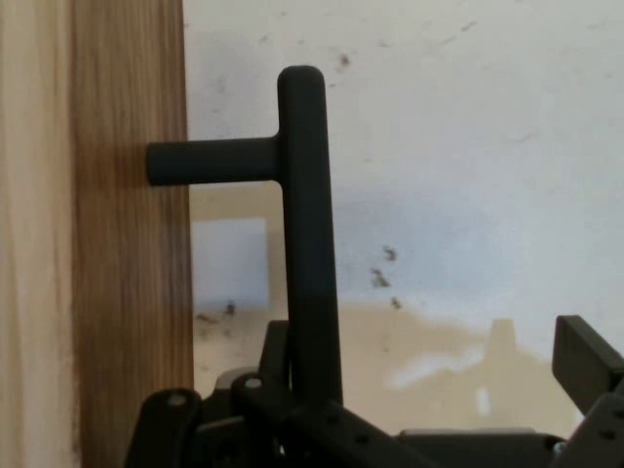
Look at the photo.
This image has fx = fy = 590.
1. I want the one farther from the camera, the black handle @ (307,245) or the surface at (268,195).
The surface at (268,195)
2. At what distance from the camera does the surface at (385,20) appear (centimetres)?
25.4 cm
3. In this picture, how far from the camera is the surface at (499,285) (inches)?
9.5 in
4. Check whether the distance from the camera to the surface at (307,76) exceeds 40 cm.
No
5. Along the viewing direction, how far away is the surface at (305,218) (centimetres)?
16.5 cm
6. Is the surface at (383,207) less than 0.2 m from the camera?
No
